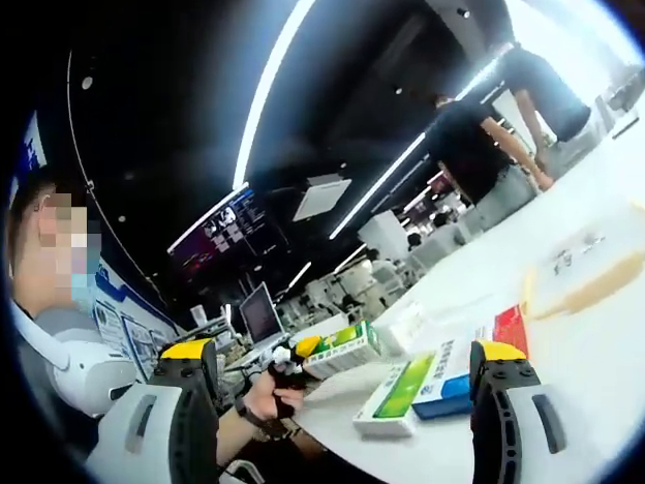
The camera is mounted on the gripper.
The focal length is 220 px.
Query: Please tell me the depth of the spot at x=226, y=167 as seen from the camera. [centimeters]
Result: 236 centimeters
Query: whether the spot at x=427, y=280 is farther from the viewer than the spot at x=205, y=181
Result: No
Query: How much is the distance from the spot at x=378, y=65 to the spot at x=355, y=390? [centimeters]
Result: 309 centimeters
